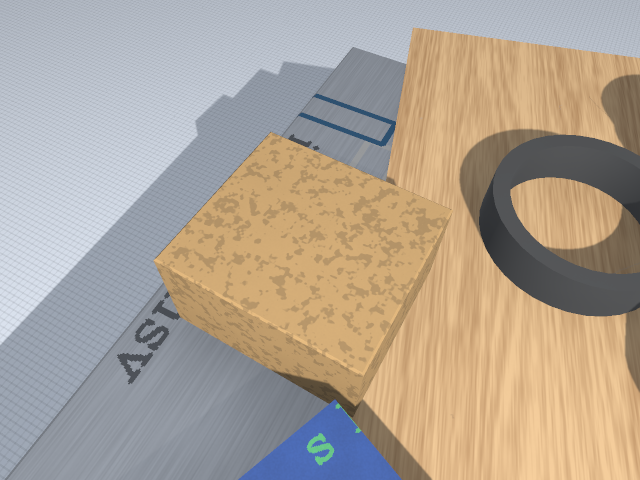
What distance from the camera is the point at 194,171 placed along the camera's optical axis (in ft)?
3.765

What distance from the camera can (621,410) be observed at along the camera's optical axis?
205 millimetres

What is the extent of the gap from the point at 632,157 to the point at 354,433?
199 mm

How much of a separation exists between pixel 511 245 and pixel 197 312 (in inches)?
5.54

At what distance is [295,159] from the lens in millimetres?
215

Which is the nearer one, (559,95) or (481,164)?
(481,164)

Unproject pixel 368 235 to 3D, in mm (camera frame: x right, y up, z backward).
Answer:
(19, 2, -193)

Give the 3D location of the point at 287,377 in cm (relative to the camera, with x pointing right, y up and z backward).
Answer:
(-1.3, -5.6, -20.7)

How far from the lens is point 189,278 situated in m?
0.181

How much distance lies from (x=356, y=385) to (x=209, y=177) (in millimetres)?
1020

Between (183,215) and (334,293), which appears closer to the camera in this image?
(334,293)

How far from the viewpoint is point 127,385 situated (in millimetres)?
209

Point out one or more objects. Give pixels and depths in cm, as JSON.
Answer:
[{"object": "box", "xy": [305, 266], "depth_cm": 18.4}]

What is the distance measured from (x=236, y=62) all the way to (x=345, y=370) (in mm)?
1340

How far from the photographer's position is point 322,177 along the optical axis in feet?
0.686

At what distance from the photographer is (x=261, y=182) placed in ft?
0.679

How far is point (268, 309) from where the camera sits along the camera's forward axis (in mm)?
174

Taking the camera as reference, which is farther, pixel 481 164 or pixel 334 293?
pixel 481 164
